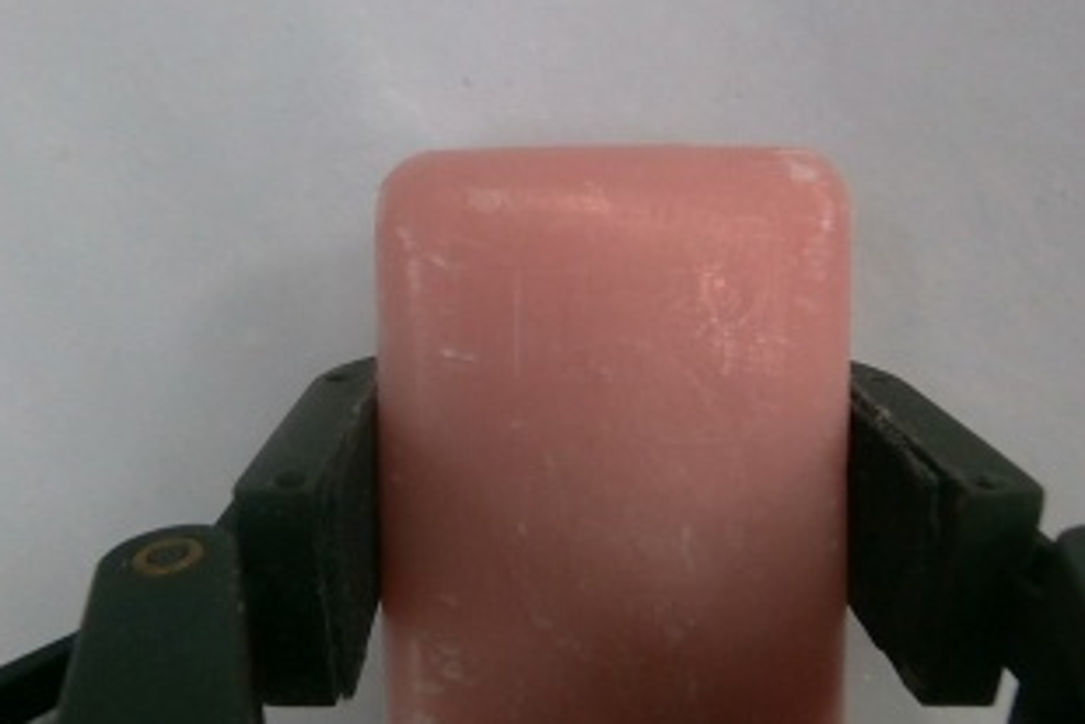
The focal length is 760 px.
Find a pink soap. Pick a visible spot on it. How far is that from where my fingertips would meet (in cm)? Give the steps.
Where the fingertips would meet: pixel (601, 421), depth ~ 11.2 cm
Pink soap: pixel (610, 281), depth ~ 7.0 cm
Forward = object depth - fingertip depth = 7.0 - 11.2 = -4.2 cm
Right of the fingertips ~ -0.2 cm
Down from the fingertips ~ -1.5 cm
Distance = sqrt(forward**2 + right**2 + down**2) = sqrt((-4.2)**2 + (-0.2)**2 + (-1.5)**2) = 4.5 cm
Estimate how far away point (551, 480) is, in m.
0.070
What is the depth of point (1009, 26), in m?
0.104
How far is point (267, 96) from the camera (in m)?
0.108
